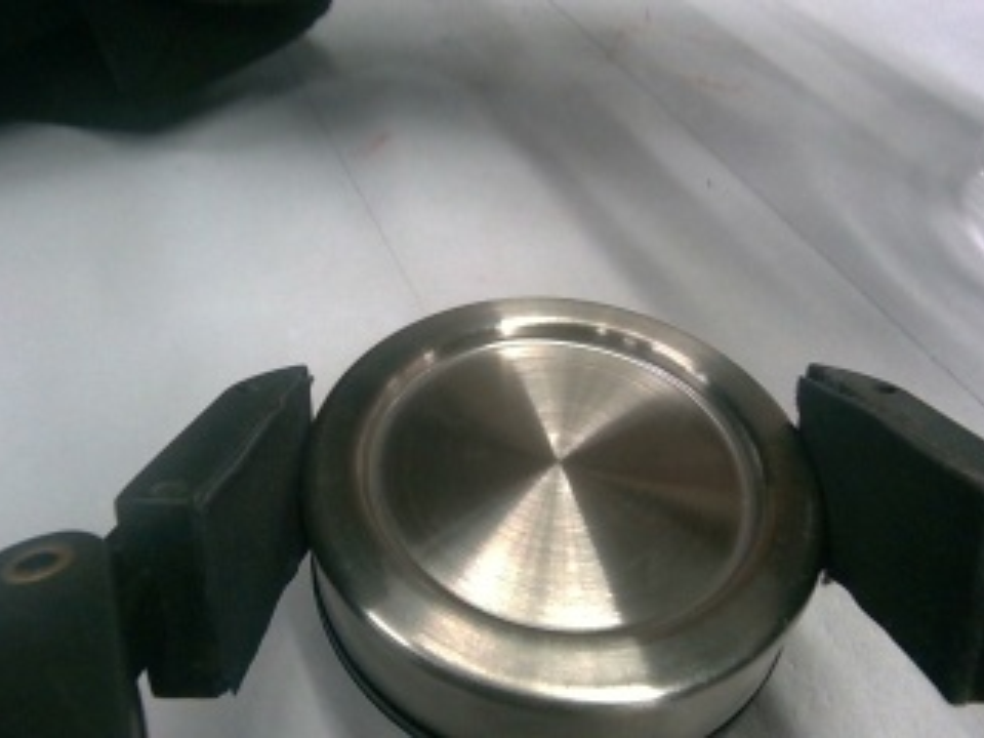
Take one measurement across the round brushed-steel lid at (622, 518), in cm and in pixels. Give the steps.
Actual span ≈ 6.2 cm
Edge pixels: (309, 518), (816, 518)
Span in the image = 816 − 309 = 507 px
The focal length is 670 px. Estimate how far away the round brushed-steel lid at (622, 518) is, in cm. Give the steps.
Depth = focal length × actual span / span in the image = 670 × 6.2 / 507 = 8.2 cm
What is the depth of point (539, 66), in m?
0.205
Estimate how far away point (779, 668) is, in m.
0.106
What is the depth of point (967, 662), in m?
0.067
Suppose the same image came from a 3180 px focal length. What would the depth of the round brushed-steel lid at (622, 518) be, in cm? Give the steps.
Depth = focal length × actual span / span in the image = 3180 × 6.2 / 507 = 38.9 cm
